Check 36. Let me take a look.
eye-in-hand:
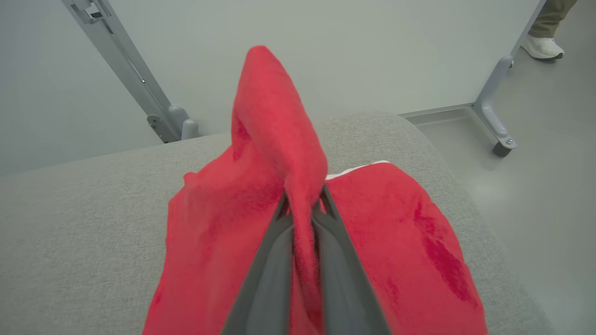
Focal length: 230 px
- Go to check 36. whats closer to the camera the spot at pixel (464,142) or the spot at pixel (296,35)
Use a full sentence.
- Of the spot at pixel (464,142) and the spot at pixel (296,35), the shallower in depth is the spot at pixel (296,35).
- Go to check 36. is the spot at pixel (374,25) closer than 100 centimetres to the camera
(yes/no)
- Yes
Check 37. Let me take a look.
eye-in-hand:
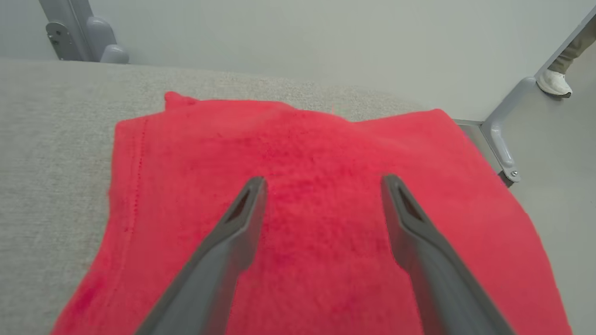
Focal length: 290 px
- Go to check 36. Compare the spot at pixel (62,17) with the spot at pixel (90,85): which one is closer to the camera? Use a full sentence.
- Depth-wise, of the spot at pixel (62,17) and the spot at pixel (90,85), the nearer is the spot at pixel (62,17).
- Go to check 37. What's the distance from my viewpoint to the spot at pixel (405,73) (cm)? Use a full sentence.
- Seen from the camera, the spot at pixel (405,73) lies at a depth of 66.4 centimetres.
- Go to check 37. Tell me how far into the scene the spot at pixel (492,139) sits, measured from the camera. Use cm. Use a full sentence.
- The spot at pixel (492,139) sits 84.8 centimetres from the camera.
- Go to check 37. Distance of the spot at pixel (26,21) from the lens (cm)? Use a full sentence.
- The distance from the camera to the spot at pixel (26,21) comes out to 47.8 centimetres.
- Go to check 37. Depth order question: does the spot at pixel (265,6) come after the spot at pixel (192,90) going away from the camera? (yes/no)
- Yes
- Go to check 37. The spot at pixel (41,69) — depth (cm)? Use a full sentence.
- The camera sees the spot at pixel (41,69) at a depth of 24.8 centimetres.
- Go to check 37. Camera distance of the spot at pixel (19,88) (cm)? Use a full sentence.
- As far as I can tell, the spot at pixel (19,88) is 22.7 centimetres from the camera.
